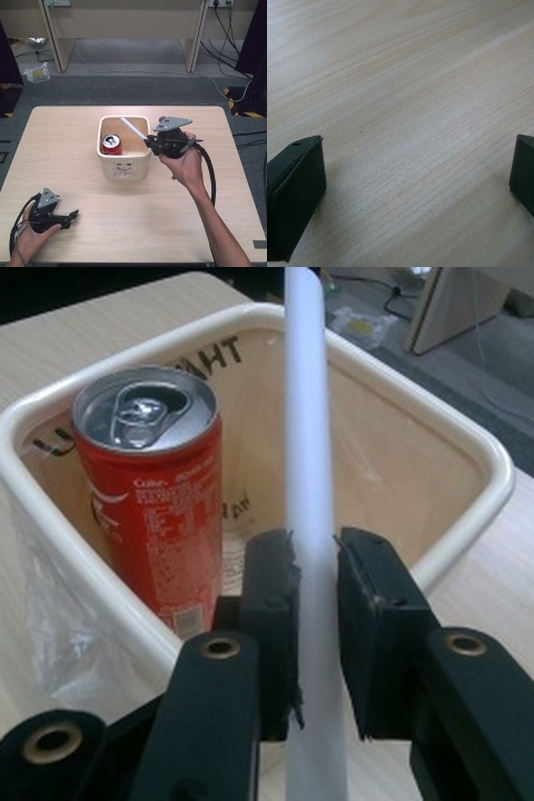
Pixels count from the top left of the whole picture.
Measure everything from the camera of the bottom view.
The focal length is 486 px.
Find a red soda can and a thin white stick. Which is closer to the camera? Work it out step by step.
Red soda can: at (156, 490), depth ≈ 17.8 cm
Thin white stick: at (306, 448), depth ≈ 11.6 cm
Comparison: 11.6 < 17.8
Answer: thin white stick
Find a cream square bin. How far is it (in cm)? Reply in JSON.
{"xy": [25, 417], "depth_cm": 18.4}
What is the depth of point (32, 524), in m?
0.160
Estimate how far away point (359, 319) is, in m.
1.705
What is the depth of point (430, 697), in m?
0.067
